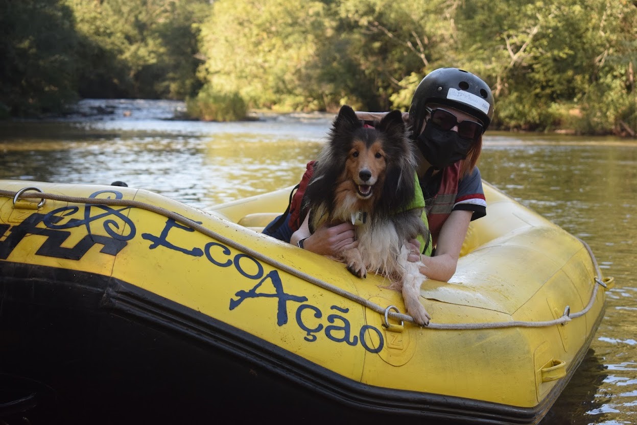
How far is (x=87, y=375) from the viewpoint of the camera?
2486mm

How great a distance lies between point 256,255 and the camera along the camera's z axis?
2729mm

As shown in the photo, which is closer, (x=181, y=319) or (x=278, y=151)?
(x=181, y=319)

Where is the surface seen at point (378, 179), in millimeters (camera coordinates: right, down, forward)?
(249, -137, 2826)

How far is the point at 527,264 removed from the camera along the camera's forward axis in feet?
13.1

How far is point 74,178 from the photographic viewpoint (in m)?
11.4

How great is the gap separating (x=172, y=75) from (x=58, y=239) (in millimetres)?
52047

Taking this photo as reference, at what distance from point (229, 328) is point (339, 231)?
71cm

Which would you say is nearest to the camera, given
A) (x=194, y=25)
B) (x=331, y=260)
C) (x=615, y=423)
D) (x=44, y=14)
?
(x=331, y=260)

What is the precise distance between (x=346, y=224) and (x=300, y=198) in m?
0.49

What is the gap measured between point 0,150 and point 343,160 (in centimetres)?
1468

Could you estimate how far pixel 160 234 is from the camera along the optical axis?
102 inches

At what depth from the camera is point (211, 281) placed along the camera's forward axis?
259cm

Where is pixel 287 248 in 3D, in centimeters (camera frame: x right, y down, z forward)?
(-13, 15, 292)

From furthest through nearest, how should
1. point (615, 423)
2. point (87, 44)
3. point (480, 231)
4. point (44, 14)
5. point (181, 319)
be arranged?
point (87, 44) → point (44, 14) → point (480, 231) → point (615, 423) → point (181, 319)

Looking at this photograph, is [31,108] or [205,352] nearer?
[205,352]

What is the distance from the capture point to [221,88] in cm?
4184

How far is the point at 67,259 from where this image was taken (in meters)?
2.45

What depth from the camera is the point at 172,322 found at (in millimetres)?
2484

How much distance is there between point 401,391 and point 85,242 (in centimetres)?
137

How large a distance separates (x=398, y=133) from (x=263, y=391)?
3.83 feet

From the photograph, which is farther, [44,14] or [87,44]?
[87,44]

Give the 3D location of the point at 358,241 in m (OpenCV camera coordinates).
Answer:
(0.18, 0.13, 3.03)
